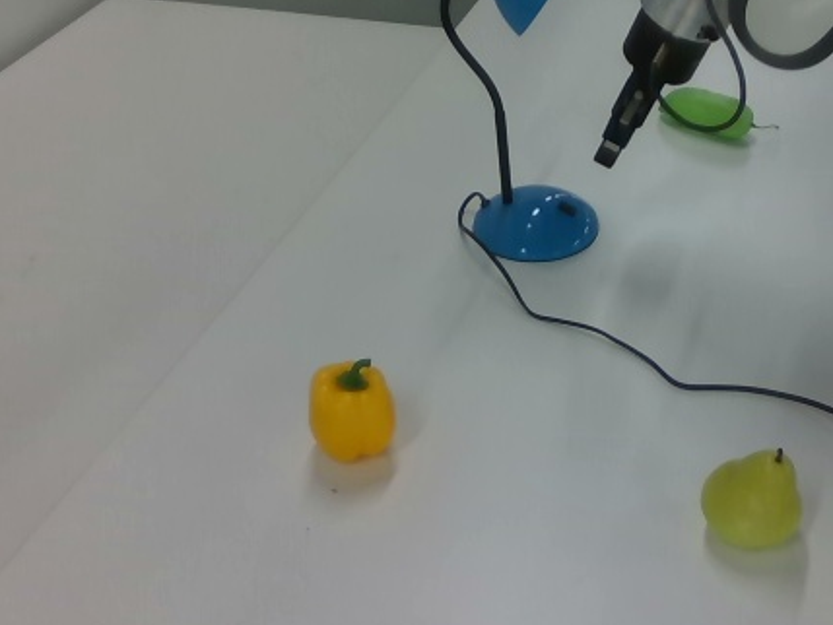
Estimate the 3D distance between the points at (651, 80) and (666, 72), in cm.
1.6
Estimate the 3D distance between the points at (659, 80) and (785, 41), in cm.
18.8
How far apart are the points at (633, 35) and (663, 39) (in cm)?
3.2
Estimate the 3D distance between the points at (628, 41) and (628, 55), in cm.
1.3
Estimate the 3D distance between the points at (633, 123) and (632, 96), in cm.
2.9
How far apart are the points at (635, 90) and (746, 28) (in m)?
0.19
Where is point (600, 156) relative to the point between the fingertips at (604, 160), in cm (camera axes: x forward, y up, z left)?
-1.7, 0.2, 0.6
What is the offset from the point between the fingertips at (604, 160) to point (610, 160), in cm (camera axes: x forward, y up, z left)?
-1.9, -0.2, -0.4
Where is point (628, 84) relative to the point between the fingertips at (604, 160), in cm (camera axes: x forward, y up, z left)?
-8.1, 6.4, -1.5
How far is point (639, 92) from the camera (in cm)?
113.2
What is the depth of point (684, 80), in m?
1.13
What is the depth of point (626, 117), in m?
1.13
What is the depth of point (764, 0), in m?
0.94
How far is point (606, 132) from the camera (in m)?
1.17
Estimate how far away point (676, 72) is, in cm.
111.4
